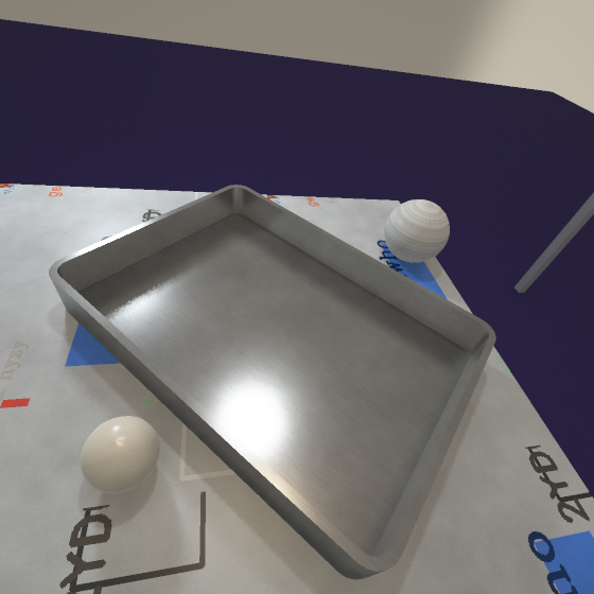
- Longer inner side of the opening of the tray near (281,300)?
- Roughly 28.4cm
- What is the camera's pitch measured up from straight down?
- Roughly 44°
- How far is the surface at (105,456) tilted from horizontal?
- Roughly 25°
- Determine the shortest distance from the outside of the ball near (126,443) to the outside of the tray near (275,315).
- Roughly 1.8cm
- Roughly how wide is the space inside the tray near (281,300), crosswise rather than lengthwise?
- Roughly 19.6cm
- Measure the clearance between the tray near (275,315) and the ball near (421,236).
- Roughly 5.0cm
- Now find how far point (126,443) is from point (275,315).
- Roughly 15.1cm
